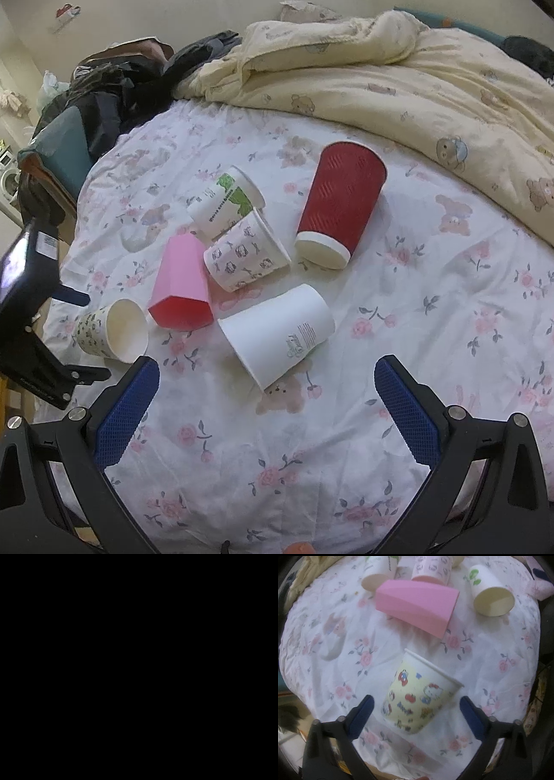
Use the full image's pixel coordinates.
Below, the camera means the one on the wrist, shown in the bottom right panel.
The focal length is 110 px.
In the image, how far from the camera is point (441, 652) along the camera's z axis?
140 millimetres

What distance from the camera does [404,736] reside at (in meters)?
0.14

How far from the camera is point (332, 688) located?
13.6 centimetres

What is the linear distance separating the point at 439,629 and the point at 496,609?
0.12m

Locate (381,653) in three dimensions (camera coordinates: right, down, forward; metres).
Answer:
(-0.049, -0.019, 0.141)

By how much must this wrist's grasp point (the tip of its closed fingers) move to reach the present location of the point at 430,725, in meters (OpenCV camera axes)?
(0.020, 0.048, 0.002)

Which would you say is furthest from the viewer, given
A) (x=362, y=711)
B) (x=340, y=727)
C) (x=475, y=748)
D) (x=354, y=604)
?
(x=354, y=604)

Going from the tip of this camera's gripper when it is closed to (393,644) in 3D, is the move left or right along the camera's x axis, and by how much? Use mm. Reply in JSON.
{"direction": "left", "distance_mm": 32}

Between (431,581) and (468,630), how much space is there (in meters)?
0.09

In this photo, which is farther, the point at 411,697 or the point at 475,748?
the point at 475,748

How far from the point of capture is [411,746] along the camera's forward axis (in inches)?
5.17

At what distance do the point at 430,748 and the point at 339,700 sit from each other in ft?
0.54

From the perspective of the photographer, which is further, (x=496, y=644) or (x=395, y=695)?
(x=496, y=644)

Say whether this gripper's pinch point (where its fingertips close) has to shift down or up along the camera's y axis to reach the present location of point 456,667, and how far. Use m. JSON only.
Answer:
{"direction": "up", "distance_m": 0.034}

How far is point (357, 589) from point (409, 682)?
0.695 feet

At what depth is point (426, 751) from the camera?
0.13 metres

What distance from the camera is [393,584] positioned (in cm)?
9.6

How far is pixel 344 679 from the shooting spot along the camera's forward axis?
0.14 m

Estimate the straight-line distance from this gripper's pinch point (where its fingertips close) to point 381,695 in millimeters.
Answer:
50

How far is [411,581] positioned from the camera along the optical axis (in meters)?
0.09

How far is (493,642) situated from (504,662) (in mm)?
38

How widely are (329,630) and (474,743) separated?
1.067 ft

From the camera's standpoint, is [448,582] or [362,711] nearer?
[362,711]

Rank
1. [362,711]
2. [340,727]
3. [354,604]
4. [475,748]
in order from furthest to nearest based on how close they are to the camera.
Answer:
1. [354,604]
2. [475,748]
3. [362,711]
4. [340,727]

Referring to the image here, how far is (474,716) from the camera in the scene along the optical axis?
7.3cm

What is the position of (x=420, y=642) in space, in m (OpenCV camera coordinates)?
(0.005, -0.032, 0.140)

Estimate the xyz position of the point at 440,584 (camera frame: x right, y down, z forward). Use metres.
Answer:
(0.032, -0.109, 0.108)
